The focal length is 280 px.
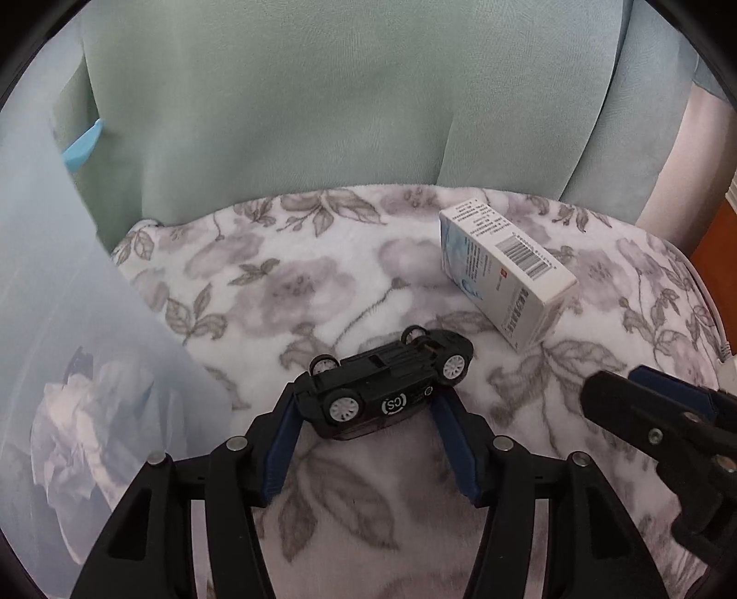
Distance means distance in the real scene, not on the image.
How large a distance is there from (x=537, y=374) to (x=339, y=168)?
0.612ft

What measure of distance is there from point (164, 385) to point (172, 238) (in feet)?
0.664

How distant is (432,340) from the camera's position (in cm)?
11.5

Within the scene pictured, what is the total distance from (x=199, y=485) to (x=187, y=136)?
0.214 meters

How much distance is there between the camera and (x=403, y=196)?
193mm

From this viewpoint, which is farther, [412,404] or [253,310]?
[253,310]

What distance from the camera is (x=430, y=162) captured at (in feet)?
0.585

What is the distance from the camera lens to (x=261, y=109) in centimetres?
13.9

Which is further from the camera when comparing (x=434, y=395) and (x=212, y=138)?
(x=212, y=138)

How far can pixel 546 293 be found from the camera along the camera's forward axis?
9.4 cm

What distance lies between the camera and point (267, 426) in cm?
8.6

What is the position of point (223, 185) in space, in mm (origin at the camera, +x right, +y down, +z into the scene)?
(-118, -107, 193)

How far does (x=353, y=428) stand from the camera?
0.346 ft

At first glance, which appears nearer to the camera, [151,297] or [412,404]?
[412,404]

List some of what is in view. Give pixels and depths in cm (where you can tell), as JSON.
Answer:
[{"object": "curtain", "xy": [323, 115], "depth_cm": 15.1}, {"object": "translucent container", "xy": [92, 346]}, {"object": "black toy car", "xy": [392, 383], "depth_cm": 10.0}, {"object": "white carton", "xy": [507, 272], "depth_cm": 10.5}, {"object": "floral blanket", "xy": [286, 286], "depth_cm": 16.6}]

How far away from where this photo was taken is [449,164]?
6.70 inches

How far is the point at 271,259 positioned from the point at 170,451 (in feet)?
0.449

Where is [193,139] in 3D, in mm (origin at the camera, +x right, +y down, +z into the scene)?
(-126, -128, 148)
